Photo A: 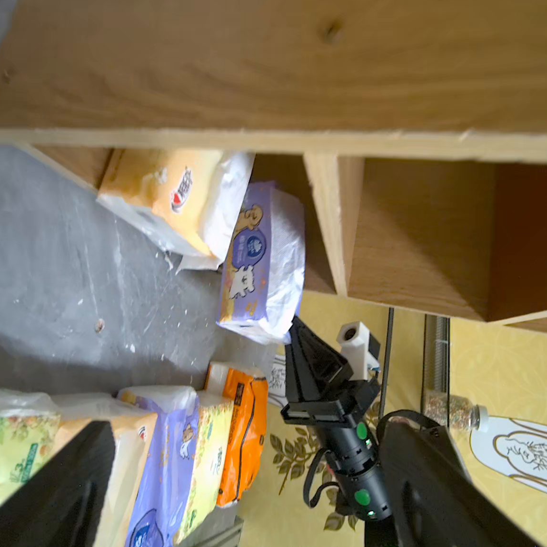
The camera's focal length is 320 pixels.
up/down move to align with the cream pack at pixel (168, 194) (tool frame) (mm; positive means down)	-32
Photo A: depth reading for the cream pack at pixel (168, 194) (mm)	198
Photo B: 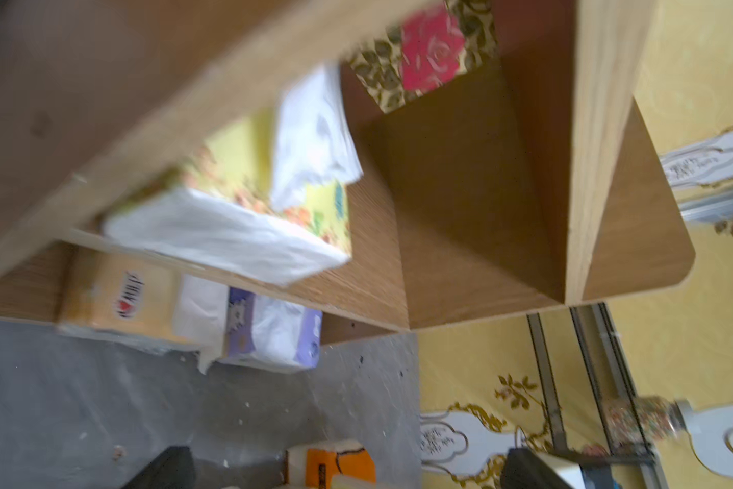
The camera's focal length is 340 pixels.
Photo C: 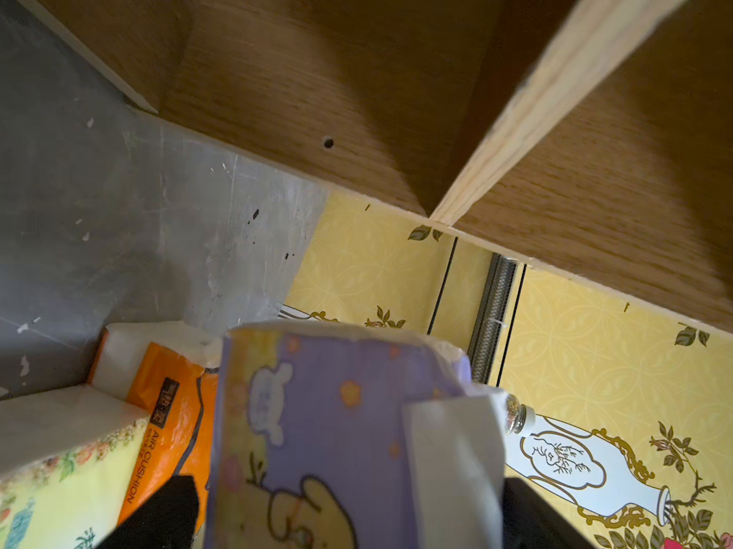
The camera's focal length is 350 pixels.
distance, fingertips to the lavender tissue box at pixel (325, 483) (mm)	21
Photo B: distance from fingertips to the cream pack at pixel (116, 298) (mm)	191
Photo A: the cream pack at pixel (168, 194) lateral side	left
